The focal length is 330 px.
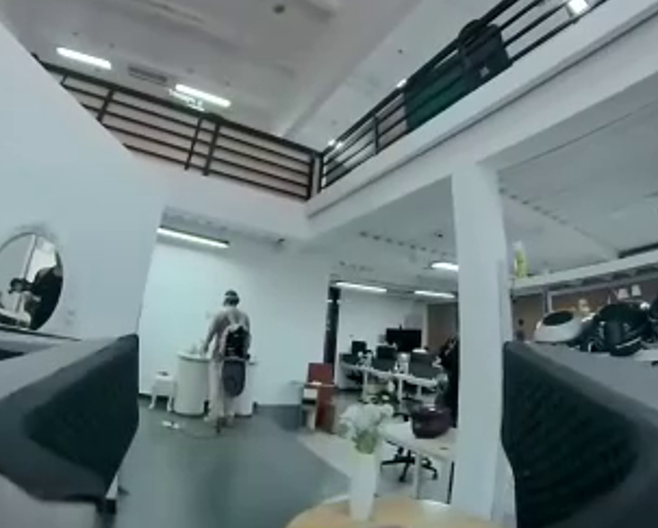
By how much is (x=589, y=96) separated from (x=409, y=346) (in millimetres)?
7302

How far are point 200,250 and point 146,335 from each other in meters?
1.394

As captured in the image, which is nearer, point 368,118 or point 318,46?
point 368,118

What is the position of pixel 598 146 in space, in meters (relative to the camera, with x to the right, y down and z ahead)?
(2.118, -0.797, 2.038)

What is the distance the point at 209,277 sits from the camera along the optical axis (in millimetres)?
4617

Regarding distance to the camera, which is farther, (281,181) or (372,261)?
(372,261)

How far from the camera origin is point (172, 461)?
252.8 cm

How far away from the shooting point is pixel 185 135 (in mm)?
3510

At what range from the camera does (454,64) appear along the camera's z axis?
2409mm

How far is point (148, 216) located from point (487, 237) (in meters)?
2.109

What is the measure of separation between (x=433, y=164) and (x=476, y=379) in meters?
1.498

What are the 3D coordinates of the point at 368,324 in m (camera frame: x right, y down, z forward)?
(0.940, 1.482, 8.046)

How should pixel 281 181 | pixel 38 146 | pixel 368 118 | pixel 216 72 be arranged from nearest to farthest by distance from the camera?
pixel 38 146, pixel 368 118, pixel 281 181, pixel 216 72

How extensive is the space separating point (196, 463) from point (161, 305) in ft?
7.617

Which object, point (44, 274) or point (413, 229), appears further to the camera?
point (413, 229)

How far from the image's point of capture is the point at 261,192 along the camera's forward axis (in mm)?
3868

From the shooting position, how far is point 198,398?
394.9cm

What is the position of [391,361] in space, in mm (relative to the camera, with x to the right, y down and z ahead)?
(1243, 1964, 6579)

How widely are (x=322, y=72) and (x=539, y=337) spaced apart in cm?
475.2

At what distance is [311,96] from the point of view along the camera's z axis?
16.300 feet

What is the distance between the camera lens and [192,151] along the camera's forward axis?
355.6cm

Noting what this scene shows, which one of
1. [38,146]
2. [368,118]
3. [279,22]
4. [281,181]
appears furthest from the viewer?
[279,22]

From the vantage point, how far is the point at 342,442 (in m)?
4.304
